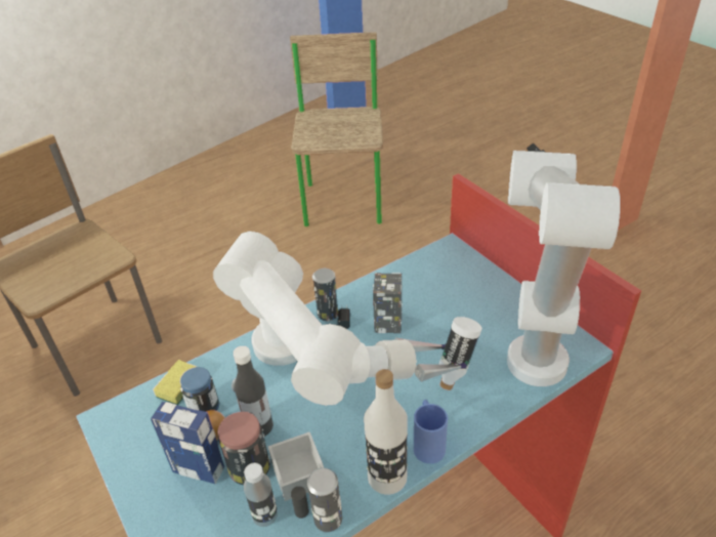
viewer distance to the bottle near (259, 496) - 1.13 m.
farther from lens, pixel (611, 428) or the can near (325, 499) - Pixel (611, 428).
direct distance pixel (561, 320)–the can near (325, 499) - 0.58 m.
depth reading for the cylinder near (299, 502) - 1.17 m.
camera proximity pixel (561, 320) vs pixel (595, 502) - Pixel (561, 320).
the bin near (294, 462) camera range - 1.29 m.
